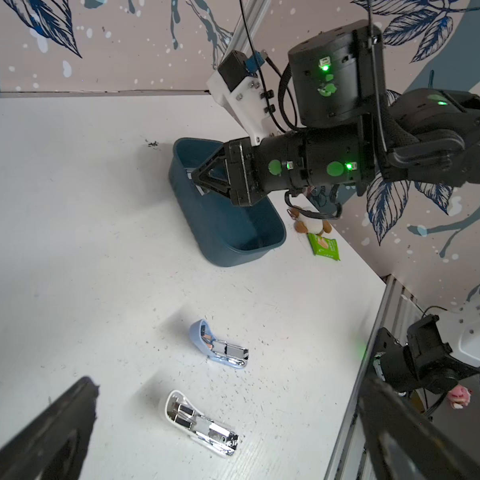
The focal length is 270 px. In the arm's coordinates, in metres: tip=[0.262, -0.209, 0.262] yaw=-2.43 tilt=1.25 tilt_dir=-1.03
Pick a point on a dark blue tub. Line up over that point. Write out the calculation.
Dark blue tub: at (235, 232)
Going straight down, the gripper lands at: (106, 461)
Error right in the picture: about 0.145 m
Error up in the picture: about 0.330 m
Picture right, in the arm's axes = (cos(yaw), sin(yaw)) = (cos(-2.43), sin(-2.43)) = (-0.757, -0.653)
Picture up, in the arm's axes = (-sin(yaw), cos(yaw)) = (0.653, -0.757)
Move = error right * picture right + error up * picture up = 0.145 * (-0.757, -0.653) + 0.330 * (0.653, -0.757) = (0.106, -0.344) m
Goal = tip + move = (0.262, -0.209) + (0.106, -0.344) = (0.368, -0.553) m
Distance to move = sqrt(0.106^2 + (-0.344)^2) = 0.360 m
Lined up to begin with (within 0.02 m)? 0.360 >= 0.02, so no
